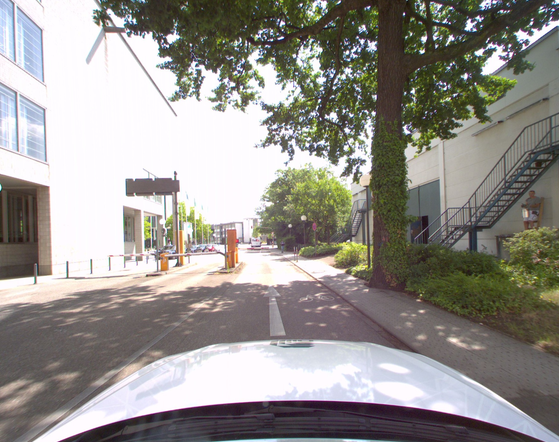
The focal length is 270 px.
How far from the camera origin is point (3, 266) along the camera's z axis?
14.8m

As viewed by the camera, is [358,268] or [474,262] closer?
[474,262]

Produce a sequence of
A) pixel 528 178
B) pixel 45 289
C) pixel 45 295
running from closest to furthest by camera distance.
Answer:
pixel 45 295, pixel 45 289, pixel 528 178

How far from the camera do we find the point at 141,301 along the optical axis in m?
6.96

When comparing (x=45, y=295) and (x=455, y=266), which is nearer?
(x=455, y=266)

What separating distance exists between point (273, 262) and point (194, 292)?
1131 centimetres

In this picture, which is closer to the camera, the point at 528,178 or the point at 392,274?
the point at 392,274

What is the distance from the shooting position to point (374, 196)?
7453mm

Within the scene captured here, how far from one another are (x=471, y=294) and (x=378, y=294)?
6.80 feet

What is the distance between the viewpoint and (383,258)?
722cm

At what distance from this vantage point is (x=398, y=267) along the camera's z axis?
712cm

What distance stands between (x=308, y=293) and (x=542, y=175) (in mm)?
10112

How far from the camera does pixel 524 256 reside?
282 inches

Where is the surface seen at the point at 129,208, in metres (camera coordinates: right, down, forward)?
(-13.62, -1.04, 24.83)

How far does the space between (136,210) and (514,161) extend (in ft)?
91.0

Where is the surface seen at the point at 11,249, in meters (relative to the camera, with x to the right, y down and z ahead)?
(-14.99, 1.61, 15.31)

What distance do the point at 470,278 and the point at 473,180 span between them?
33.1 feet

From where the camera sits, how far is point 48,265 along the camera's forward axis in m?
14.6

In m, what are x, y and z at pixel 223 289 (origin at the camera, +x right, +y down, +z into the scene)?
(-1.75, 2.13, 8.32)

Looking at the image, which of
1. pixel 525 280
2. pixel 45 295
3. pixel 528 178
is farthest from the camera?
pixel 528 178

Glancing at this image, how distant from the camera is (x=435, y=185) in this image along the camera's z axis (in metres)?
16.5

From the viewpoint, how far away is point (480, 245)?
42.4ft

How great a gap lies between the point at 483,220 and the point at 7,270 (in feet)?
82.9
